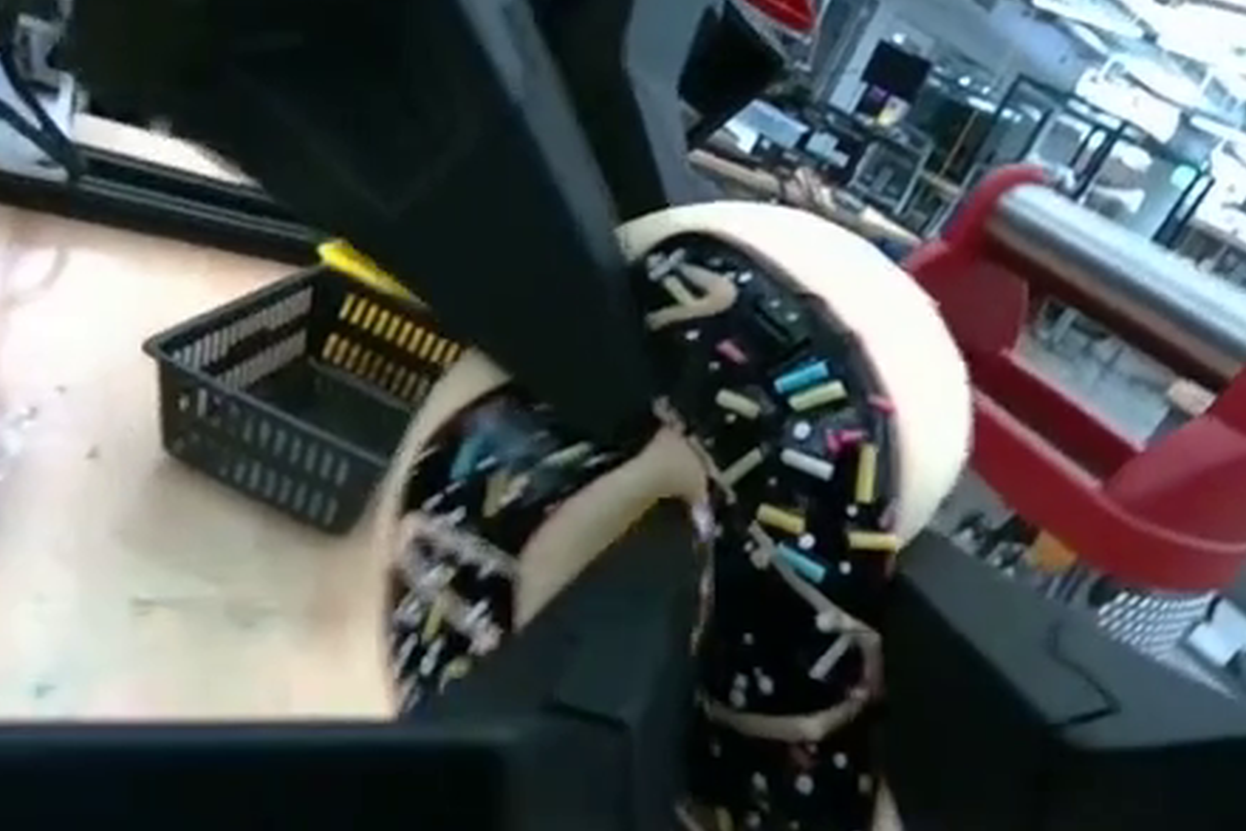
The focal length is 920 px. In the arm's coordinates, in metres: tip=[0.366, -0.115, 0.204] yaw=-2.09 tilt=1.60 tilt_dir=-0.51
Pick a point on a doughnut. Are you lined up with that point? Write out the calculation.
Doughnut: at (803, 442)
Going straight down, the gripper lands at: (762, 535)
Error right in the image ≈ -0.006 m (measured parallel to the ground, though from here the point appears right of the landing spot)
Error up in the image ≈ -0.016 m (measured parallel to the ground, though from here the point appears above the landing spot)
Image right, in the arm's axes = (cos(yaw), sin(yaw)) = (cos(-2.09), sin(-2.09)) = (-0.496, -0.868)
Image up, in the arm's axes = (-sin(yaw), cos(yaw)) = (0.868, -0.496)
Move = error right × image right + error up × image up = -0.006 × (-0.496, -0.868) + (-0.016) × (0.868, -0.496) = (-0.011, 0.013) m
Target = tip + move = (0.366, -0.115) + (-0.011, 0.013) = (0.355, -0.102) m
Length of the move = √((-0.011)² + 0.013²) = 0.017 m
Lined up (within 0.02 m)? 0.017 < 0.02, so yes
